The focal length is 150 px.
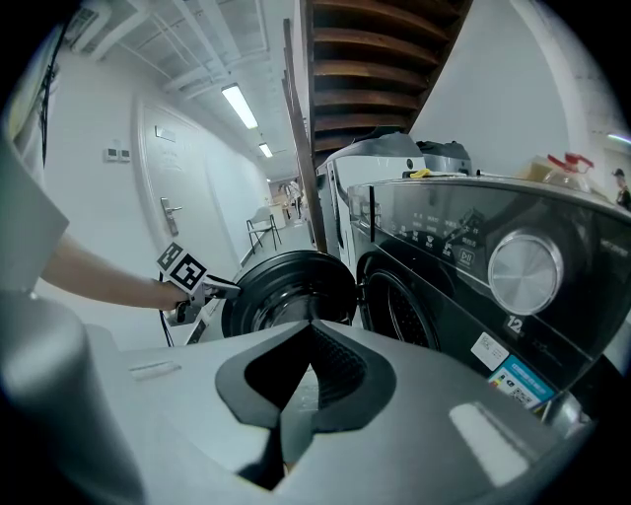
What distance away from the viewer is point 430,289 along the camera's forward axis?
0.570ft

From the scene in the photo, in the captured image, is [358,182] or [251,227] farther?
[251,227]

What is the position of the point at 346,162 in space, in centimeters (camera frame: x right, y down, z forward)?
(16.4, -44.0, 67.6)

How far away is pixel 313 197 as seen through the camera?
5.526 ft

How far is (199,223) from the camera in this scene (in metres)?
1.436

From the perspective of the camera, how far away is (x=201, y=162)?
149.1 cm

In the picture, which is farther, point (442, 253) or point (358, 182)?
point (358, 182)

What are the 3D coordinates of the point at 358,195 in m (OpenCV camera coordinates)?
(0.116, -0.142, 0.369)

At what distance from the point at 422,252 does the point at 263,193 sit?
4.254m

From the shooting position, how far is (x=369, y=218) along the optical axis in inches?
12.80

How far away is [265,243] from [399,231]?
313.0 cm

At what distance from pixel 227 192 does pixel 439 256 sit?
8.805 feet

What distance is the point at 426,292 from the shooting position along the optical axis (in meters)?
0.183

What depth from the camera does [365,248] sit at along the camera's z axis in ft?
1.321

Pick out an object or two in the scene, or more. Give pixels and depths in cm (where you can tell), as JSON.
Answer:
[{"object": "open door", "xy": [280, 291], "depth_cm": 35.7}, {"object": "control panel", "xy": [474, 247]}]

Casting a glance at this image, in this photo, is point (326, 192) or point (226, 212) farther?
point (226, 212)

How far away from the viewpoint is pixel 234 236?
2198mm

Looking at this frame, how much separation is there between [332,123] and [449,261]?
1.609 metres
